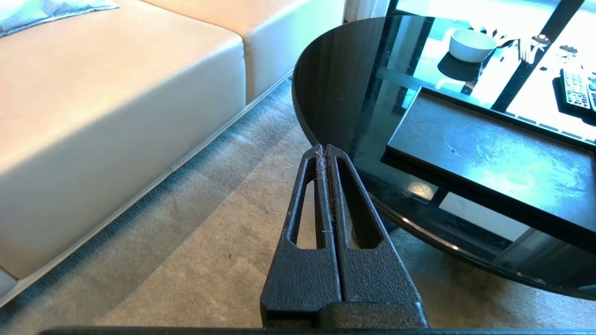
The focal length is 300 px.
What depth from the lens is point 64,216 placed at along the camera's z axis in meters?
0.638

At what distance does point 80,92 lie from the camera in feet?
2.084

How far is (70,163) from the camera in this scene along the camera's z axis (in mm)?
593

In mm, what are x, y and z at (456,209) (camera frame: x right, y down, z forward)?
(243, 56, 474)

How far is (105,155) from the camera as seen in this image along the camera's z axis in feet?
2.159

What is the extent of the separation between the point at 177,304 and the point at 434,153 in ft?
2.286

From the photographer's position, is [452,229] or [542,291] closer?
[452,229]

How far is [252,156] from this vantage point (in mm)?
1156

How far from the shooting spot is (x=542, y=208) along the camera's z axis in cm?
48.2

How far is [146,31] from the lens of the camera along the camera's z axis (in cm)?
85.7

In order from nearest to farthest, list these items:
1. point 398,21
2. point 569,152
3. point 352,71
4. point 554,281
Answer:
point 554,281 → point 569,152 → point 352,71 → point 398,21

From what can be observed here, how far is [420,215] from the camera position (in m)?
0.462

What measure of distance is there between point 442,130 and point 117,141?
685 millimetres

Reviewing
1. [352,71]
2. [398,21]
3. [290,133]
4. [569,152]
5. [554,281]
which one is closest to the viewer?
[554,281]

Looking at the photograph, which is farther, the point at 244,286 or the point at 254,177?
the point at 254,177

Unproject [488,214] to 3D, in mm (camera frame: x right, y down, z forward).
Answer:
(293, 63, 473)

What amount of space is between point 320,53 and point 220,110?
0.386 m

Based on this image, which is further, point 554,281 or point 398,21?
point 398,21

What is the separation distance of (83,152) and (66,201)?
111 millimetres

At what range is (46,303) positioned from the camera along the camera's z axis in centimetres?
75.1

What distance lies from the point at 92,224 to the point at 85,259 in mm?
188

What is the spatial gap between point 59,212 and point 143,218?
313 mm

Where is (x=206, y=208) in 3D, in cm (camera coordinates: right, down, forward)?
(-29.9, 11.3, 97.7)
